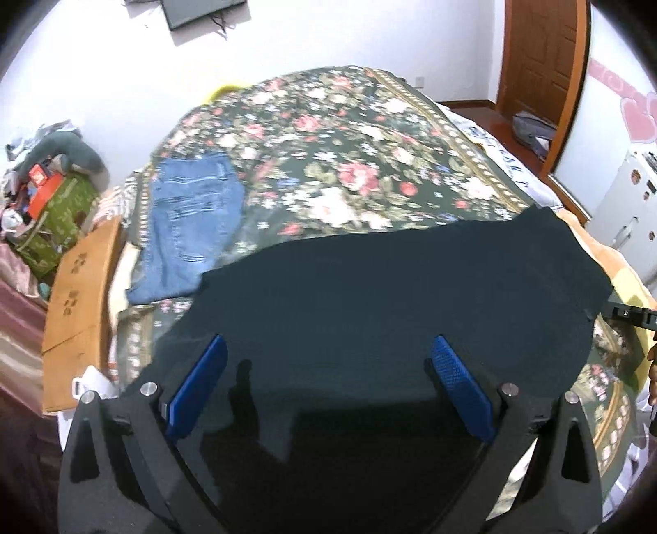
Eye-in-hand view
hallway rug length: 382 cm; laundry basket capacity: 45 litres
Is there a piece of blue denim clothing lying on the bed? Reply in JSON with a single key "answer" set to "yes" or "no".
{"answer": "yes"}
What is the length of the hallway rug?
The hallway rug is 382 cm long.
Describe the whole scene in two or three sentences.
A wide-angle view shows a bedroom with clothing laid out on a bed that has a dark green floral cover. A large black piece of fabric fills the foreground, with a pair of black gripper jaws with blue pads over it. Around the bed are a cardboard box, a pile of assorted belongings, white walls and a brown wooden door.
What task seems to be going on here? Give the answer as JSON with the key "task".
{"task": "handling or folding clothes on a bed"}
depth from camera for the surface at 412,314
approximately 15 cm
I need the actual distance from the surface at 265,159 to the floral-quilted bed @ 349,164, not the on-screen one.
approximately 15 cm
